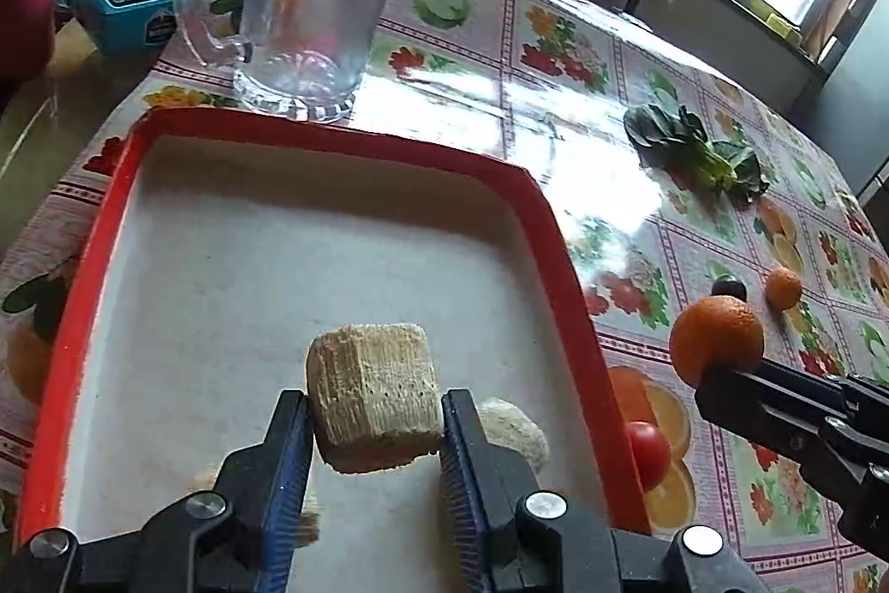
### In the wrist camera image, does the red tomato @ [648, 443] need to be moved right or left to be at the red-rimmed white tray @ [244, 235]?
Left.

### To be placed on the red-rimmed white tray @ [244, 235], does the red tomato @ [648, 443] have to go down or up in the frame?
Up.

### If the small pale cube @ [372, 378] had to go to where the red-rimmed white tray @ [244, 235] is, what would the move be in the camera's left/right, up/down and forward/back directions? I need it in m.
Left: 0.058 m, then up: 0.039 m, then forward: 0.122 m.

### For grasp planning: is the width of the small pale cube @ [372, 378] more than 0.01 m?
Yes.

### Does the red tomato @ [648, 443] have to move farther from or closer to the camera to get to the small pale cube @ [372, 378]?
Closer.

